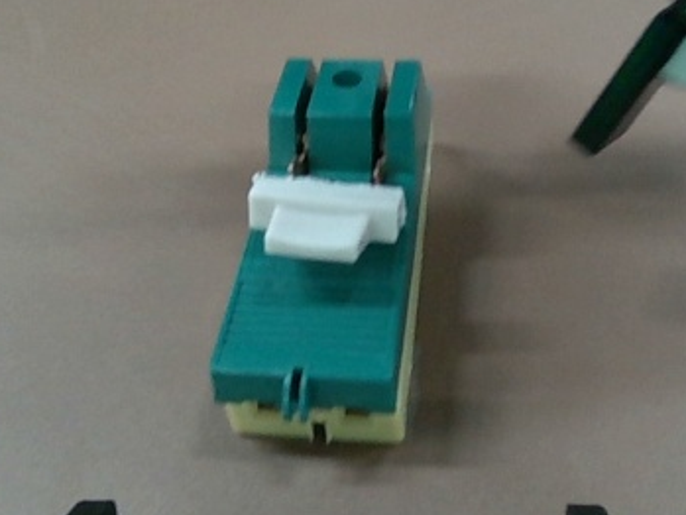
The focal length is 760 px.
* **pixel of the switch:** (325, 301)
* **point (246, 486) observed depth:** 185 mm
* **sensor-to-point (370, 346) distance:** 174 mm
